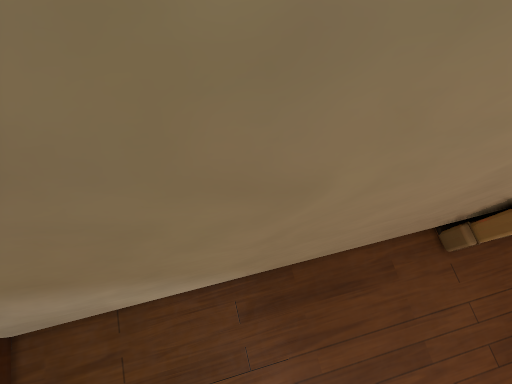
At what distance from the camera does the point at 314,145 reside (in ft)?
1.31

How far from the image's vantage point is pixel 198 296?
1755mm

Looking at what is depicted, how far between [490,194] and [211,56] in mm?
1436

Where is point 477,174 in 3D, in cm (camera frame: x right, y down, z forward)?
(59.3, -4.7, 83.0)

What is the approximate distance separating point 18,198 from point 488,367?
2.35 metres

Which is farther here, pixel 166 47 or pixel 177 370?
pixel 177 370

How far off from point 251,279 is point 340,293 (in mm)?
534

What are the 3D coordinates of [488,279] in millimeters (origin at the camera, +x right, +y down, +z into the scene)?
(1462, 550, 1950)

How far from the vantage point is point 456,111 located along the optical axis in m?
0.42

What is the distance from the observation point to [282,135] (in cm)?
35.4

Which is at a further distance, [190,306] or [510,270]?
[510,270]

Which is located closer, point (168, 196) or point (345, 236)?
point (168, 196)

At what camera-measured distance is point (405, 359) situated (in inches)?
68.33

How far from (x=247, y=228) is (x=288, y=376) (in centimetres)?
130.2

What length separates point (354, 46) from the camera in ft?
0.81

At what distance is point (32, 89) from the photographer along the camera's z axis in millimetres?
207

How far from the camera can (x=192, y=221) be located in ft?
1.86

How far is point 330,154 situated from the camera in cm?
44.2

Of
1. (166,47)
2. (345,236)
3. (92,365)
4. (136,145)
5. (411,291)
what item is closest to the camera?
(166,47)

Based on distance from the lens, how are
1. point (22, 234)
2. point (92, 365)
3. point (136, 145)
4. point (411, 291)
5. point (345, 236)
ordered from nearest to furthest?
point (136, 145) < point (22, 234) < point (345, 236) < point (92, 365) < point (411, 291)

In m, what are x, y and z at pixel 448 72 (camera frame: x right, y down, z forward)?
(0.199, -0.123, 0.320)

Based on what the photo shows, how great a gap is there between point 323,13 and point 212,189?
0.944ft

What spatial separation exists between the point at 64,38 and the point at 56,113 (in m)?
0.07
